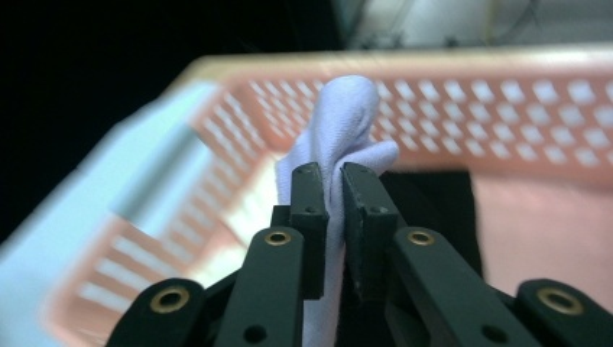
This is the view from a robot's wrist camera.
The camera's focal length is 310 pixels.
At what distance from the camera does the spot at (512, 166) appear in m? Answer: 0.211
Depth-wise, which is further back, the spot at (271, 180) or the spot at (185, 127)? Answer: spot at (271, 180)
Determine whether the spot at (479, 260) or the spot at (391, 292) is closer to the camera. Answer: spot at (391, 292)
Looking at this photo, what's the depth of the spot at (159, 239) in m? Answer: 0.216
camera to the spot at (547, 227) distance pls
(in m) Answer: 0.188
